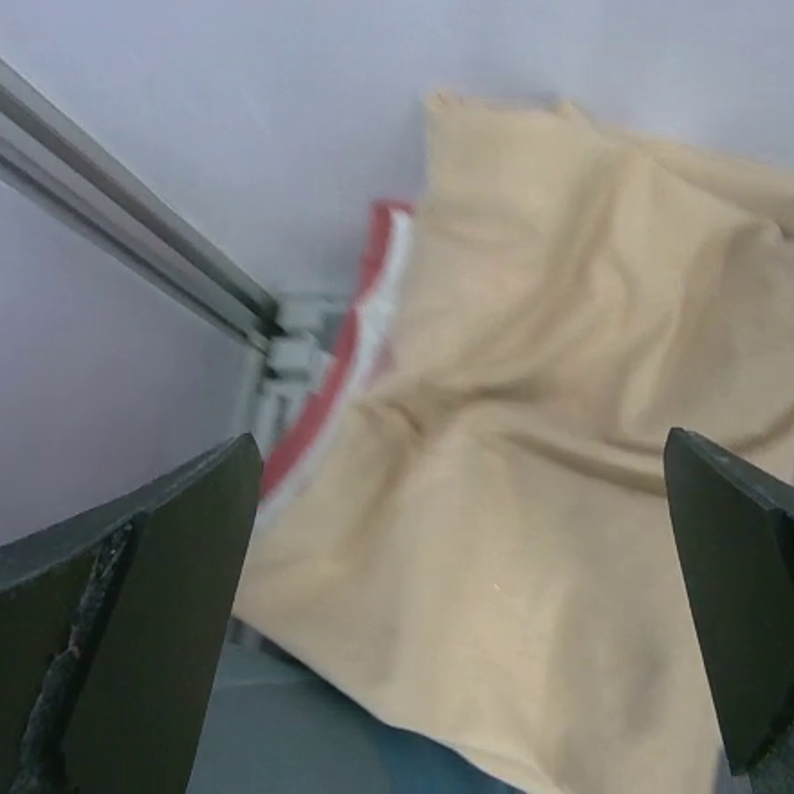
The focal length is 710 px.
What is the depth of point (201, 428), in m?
0.46
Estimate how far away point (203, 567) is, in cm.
11.6
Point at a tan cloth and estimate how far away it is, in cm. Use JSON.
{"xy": [616, 287], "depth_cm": 27.9}
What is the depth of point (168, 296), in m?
0.42
